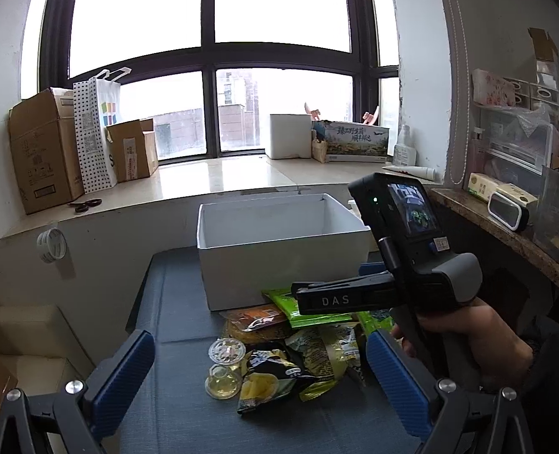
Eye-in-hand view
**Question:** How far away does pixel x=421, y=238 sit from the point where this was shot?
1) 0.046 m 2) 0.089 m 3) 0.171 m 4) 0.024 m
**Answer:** 3)

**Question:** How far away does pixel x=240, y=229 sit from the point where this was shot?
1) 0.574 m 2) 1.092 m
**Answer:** 1)

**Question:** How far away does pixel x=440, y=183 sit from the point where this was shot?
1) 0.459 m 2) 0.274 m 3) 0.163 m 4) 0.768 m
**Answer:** 4)

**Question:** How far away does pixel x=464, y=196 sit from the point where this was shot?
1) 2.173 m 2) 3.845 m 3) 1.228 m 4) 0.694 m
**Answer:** 4)

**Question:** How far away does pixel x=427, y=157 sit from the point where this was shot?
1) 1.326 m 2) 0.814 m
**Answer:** 2)

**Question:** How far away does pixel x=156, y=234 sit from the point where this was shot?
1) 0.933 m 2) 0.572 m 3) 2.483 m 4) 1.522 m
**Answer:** 2)

